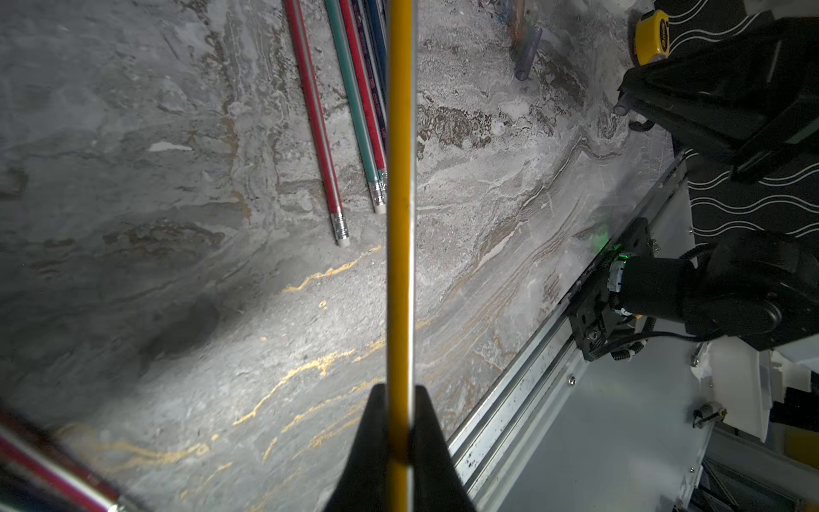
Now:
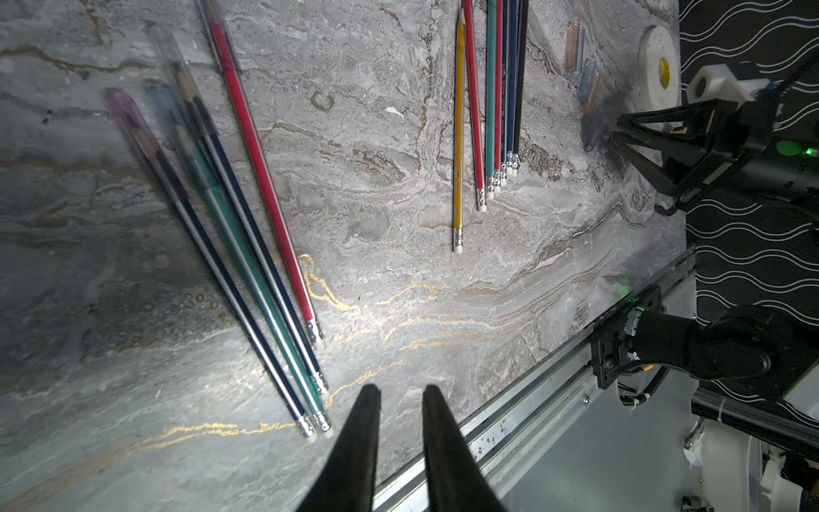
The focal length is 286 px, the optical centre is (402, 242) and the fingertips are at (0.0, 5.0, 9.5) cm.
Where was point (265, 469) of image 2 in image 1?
out of view
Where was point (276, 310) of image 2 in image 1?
out of view
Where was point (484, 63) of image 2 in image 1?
[323, 13]
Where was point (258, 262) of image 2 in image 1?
out of view
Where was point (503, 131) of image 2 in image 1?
[378, 111]
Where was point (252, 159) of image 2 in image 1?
out of view
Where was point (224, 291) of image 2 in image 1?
out of view
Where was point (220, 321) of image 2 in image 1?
out of view
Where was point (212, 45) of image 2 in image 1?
out of view
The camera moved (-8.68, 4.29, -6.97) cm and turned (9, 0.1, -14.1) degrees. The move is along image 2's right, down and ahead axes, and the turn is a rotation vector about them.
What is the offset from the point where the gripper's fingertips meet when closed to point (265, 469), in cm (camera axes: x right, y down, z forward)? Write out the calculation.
Same point in image 1: out of view, so can't triangulate
Estimated depth: about 16.4 cm
Right of the camera: about -7.8 cm
Down from the camera: about 12.2 cm
From the fingertips = (right, down, depth) - fingertips = (-7.8, 12.2, 16.4) - (0.0, 5.0, 9.5) = (-7.8, 7.2, 6.9) cm
Between the fingers? no
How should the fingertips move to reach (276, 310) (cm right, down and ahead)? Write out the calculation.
Same point in image 1: out of view, so can't triangulate
Estimated depth: about 16.3 cm
Right of the camera: about -7.2 cm
Down from the camera: about 3.7 cm
From the fingertips = (right, down, depth) - fingertips = (-7.2, 3.7, 16.3) - (0.0, 5.0, 9.5) = (-7.2, -1.3, 6.8) cm
Between the fingers? no
